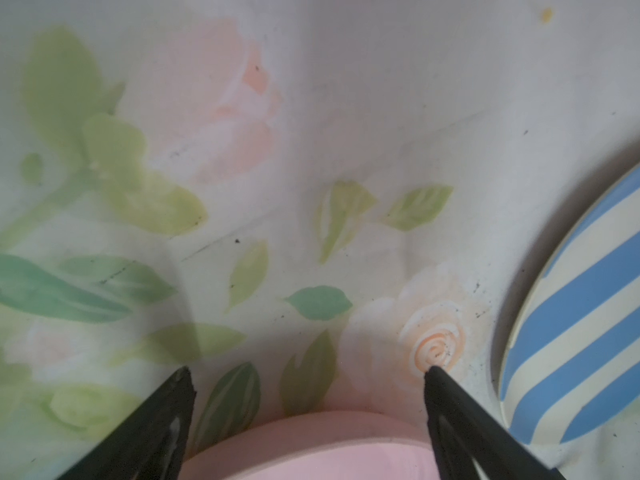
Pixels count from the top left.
**Question:** Q: distance between the blue-white striped plate at (609, 299) and the surface at (6, 263) in meters?
**Answer:** Approx. 0.287m.

**Question:** Tell me which of the blue-white striped plate at (609, 299) and the surface at (32, 173) is more distant from the lens.
**Answer:** The blue-white striped plate at (609, 299).

**Question:** Quick one: the surface at (100, 445) nearer the lens than the surface at (453, 298)?
**Answer:** Yep.

**Question:** Report the depth value at the surface at (6, 263). (in meters)
**Answer:** Approx. 0.073m.

**Question:** Please determine how far apart the surface at (100, 445) and the surface at (133, 323) are. (in meters)
**Answer:** Approx. 0.036m.

**Question:** Quick one: depth of the surface at (133, 323) in meters?
**Answer:** Approx. 0.089m.

**Question:** Checking: how far is the surface at (479, 185) from the surface at (453, 298) in meters?
**Answer:** Approx. 0.052m.

